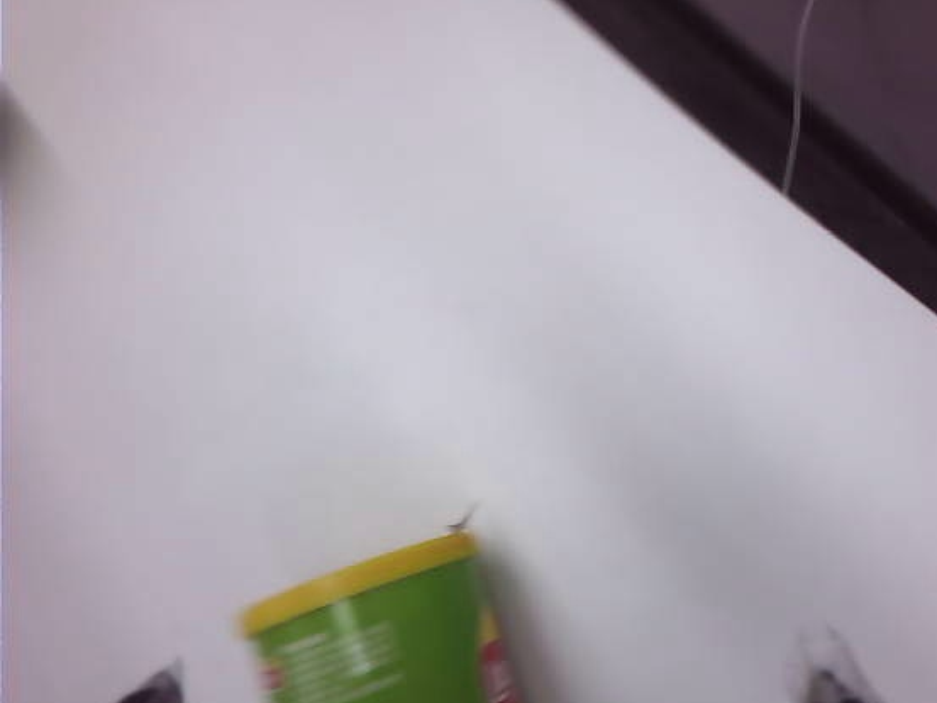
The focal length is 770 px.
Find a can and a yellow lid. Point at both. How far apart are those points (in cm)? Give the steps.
Can: at (385, 676), depth ≈ 19.2 cm
Yellow lid: at (419, 558), depth ≈ 21.1 cm
Offset across the image ≈ 2.6 cm
Depth offset = 21.1 - 19.2 = 1.9 cm
Distance = √(offset across the image² + depth offset²) = √(2.6² + 1.9²) = 3.2 cm
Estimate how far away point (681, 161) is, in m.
0.286
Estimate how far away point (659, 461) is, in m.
0.262
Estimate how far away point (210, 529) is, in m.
0.284
